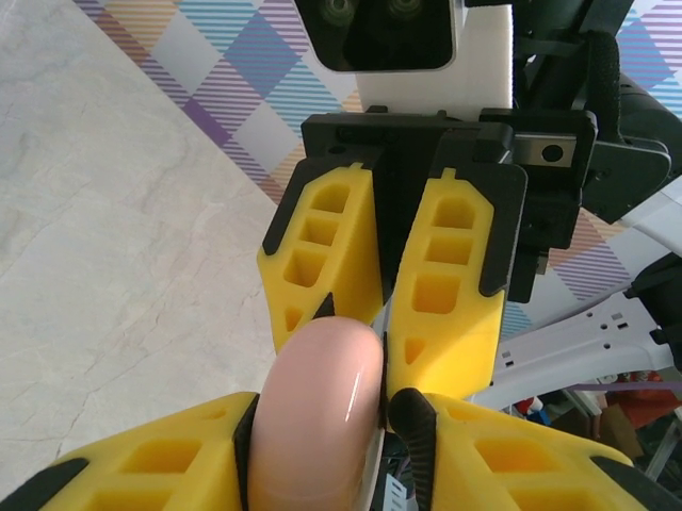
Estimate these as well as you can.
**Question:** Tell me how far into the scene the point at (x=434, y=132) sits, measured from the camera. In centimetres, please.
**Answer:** From the lens, the point at (x=434, y=132) is about 13 centimetres away.

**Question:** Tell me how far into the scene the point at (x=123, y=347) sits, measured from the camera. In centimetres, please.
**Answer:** From the lens, the point at (x=123, y=347) is about 37 centimetres away.

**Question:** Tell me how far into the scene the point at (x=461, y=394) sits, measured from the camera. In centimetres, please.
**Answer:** From the lens, the point at (x=461, y=394) is about 10 centimetres away.

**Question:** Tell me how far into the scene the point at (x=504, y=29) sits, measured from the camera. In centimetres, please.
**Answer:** From the lens, the point at (x=504, y=29) is about 11 centimetres away.

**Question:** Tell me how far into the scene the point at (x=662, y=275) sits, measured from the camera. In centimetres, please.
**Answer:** From the lens, the point at (x=662, y=275) is about 37 centimetres away.

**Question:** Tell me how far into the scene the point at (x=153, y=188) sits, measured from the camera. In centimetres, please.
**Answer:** From the lens, the point at (x=153, y=188) is about 49 centimetres away.

